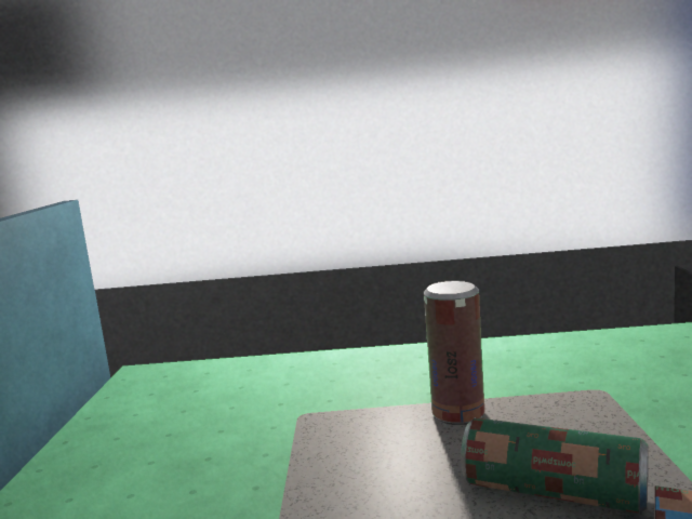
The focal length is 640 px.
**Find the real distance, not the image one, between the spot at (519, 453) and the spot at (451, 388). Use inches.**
5.3 inches.

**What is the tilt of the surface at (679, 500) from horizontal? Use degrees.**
0°.

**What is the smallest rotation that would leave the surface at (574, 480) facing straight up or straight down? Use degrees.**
84°.

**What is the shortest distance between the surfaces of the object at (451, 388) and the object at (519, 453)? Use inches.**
2.7 inches.

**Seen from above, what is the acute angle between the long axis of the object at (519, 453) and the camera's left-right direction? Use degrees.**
26°.

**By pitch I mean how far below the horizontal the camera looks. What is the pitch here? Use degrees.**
12°.

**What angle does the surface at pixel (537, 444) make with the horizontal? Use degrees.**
35°.

